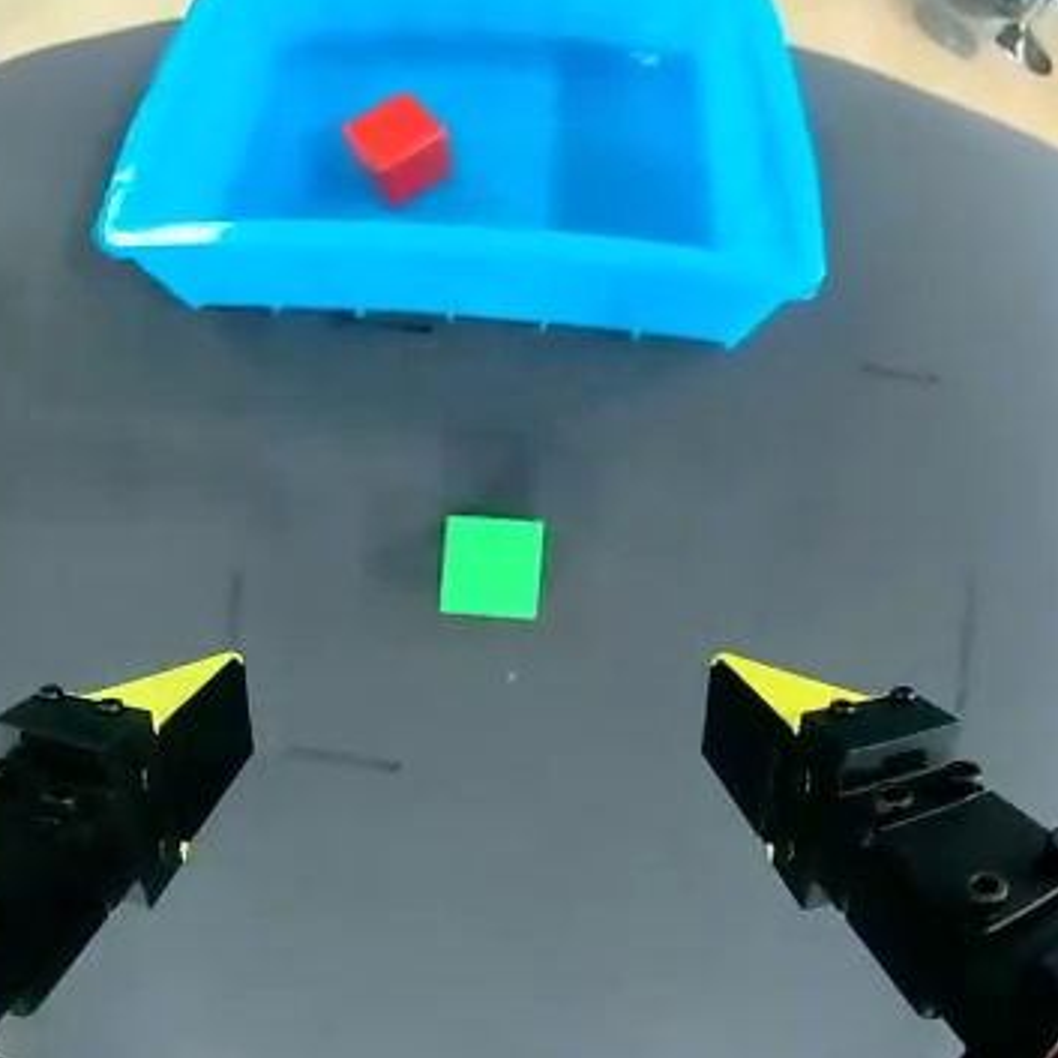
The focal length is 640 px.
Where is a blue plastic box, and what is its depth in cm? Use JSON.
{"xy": [475, 274], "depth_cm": 18.6}
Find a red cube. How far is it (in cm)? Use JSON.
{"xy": [400, 145], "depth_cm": 21.1}
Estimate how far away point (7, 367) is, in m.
0.227
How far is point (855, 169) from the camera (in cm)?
24.9
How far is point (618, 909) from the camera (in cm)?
19.2
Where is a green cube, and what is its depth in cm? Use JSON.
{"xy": [490, 567], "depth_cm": 19.0}
